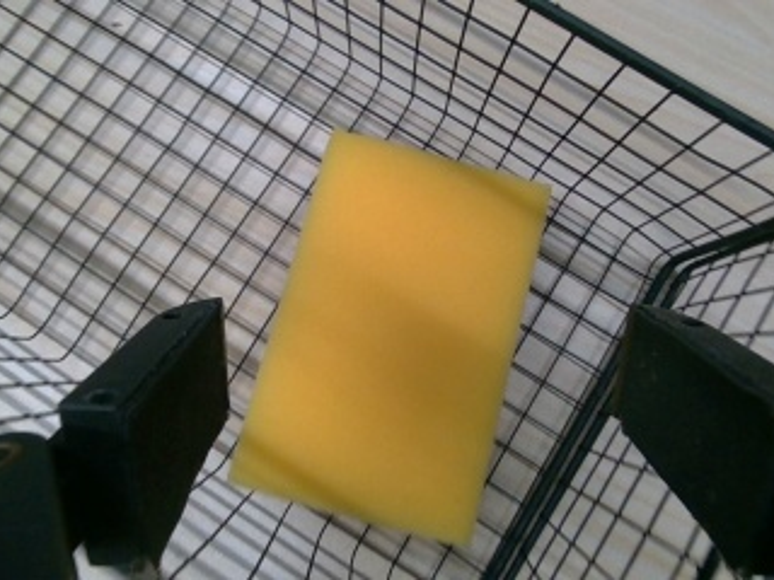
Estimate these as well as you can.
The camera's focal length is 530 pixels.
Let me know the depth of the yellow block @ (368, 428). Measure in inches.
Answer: about 5.6 in
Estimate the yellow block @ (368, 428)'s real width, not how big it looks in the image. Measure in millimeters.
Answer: about 66 mm
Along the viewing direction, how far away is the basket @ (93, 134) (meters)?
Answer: about 0.192 m
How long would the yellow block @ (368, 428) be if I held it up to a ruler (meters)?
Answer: about 0.103 m
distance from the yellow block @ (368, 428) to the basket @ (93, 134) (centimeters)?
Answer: about 14.7 cm
